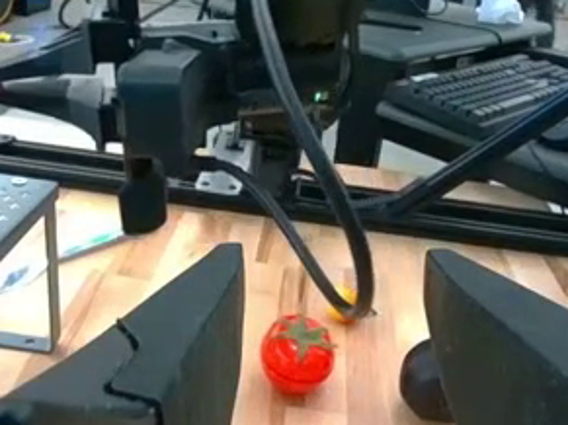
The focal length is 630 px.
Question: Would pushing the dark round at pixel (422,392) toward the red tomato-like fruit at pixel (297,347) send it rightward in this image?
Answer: No.

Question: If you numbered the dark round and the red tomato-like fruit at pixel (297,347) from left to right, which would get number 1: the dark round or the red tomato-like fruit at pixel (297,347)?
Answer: The red tomato-like fruit.

